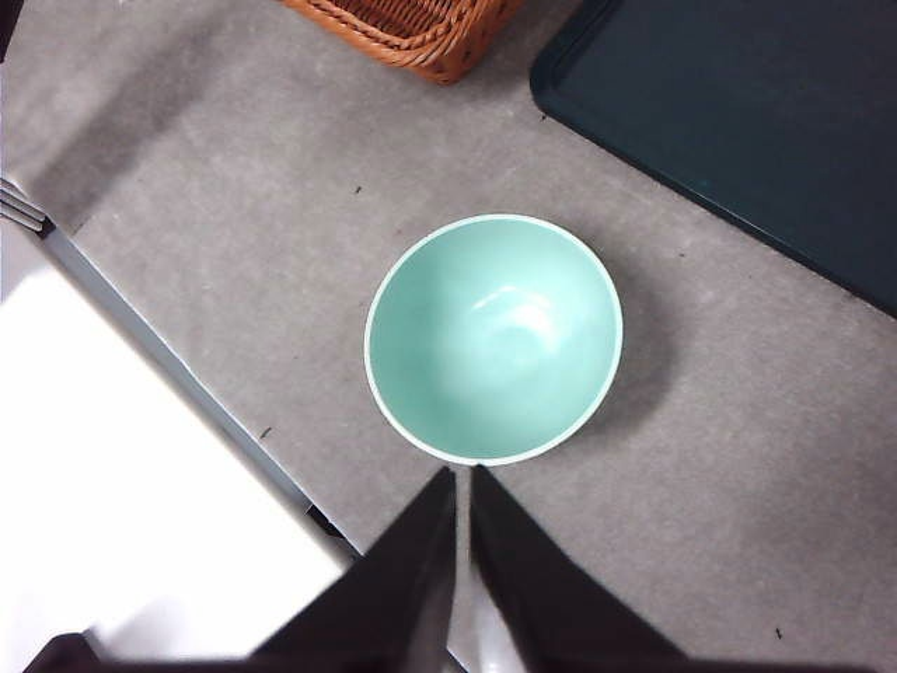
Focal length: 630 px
Please say which way the dark tray @ [757, 128] must be moved horizontally for it to be centred in this photo.
left
Hey, in this wrist-cam shot, is the dark tray @ [757, 128] down or up from the bowl @ [492, 340]?
up
in the frame, does the bowl @ [492, 340] sit left or right of the dark tray @ [757, 128]?
left
Quick check: is the bowl @ [492, 340] too wide for fingers that open to 30 centimetres? Reply YES or NO.
NO
